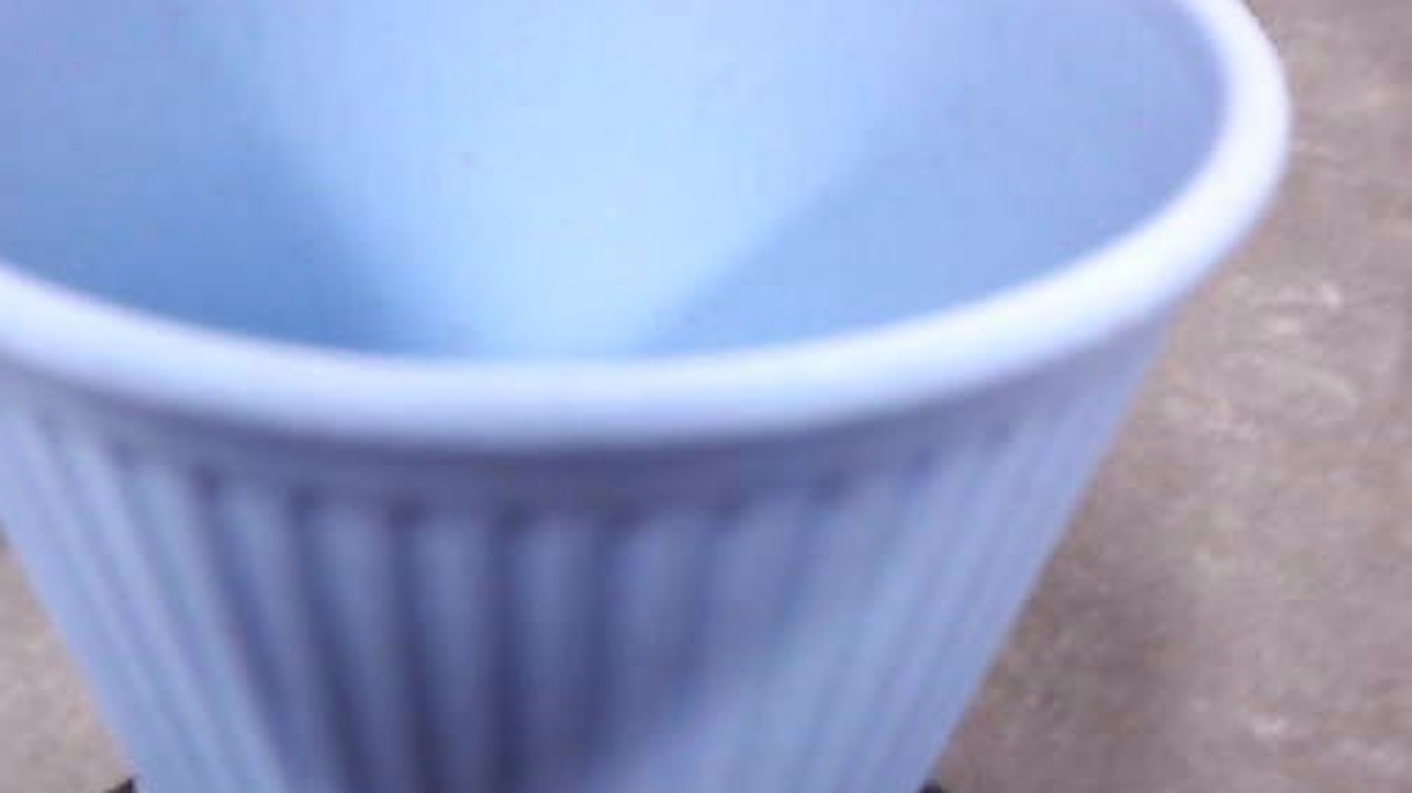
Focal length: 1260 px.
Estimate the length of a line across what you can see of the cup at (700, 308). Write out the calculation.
Real size ≈ 7.0 cm
Edge pixels: (81, 663), (1233, 3)
Apparent size = √((1233 - 81)² + (663 - 3)²) = 1328 px
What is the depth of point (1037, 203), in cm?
7.9
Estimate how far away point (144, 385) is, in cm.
4.7
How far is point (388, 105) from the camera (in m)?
0.101
